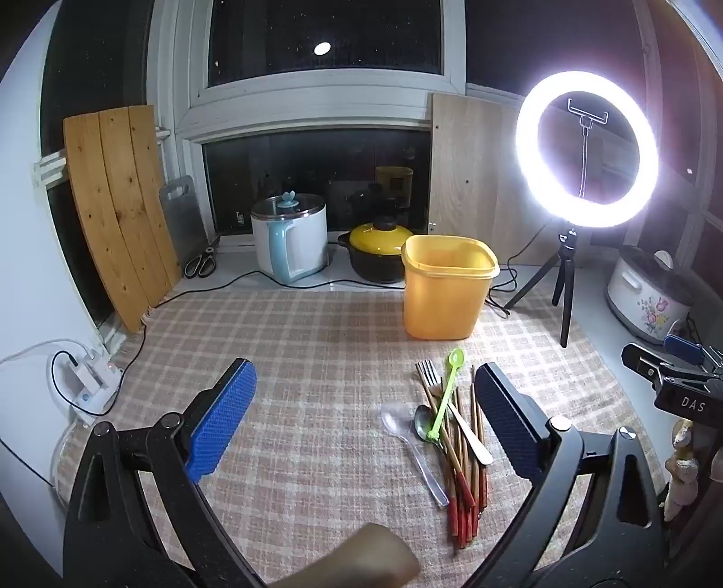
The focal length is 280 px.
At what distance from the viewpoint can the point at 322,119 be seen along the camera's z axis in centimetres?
55.8

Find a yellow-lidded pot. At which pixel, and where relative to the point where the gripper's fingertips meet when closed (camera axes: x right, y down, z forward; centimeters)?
[377,248], offset (3.1, -10.9, 41.8)

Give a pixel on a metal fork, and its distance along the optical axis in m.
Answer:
(429,373), 0.385 m

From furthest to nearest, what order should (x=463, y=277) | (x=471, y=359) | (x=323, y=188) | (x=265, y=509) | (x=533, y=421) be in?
(x=323, y=188) → (x=471, y=359) → (x=463, y=277) → (x=265, y=509) → (x=533, y=421)

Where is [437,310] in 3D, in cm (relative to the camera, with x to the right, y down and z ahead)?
(11.3, 3.7, 40.8)

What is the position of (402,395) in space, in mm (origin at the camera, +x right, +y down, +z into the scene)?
(55, 149, 357)

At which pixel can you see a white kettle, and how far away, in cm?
[292,240], 54.0 cm

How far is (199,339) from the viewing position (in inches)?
17.04

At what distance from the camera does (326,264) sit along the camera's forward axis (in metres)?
0.65

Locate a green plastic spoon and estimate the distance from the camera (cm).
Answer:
(448,389), 34.5 cm

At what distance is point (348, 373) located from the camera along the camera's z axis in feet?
1.28

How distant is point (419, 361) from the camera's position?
409 millimetres

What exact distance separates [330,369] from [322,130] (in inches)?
22.21

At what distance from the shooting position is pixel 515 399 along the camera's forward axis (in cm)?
8.0

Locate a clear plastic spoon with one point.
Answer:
(409,438)

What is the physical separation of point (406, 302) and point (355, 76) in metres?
0.51

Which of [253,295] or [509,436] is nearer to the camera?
[509,436]

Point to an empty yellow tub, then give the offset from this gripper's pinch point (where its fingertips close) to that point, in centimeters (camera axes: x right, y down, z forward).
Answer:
[445,285], offset (11.6, -3.5, 24.6)

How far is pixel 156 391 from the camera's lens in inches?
12.78

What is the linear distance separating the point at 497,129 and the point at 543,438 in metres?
0.68

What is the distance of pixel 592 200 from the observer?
1.069 ft

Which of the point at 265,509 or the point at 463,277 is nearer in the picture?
the point at 265,509

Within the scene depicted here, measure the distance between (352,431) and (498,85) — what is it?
0.82 meters
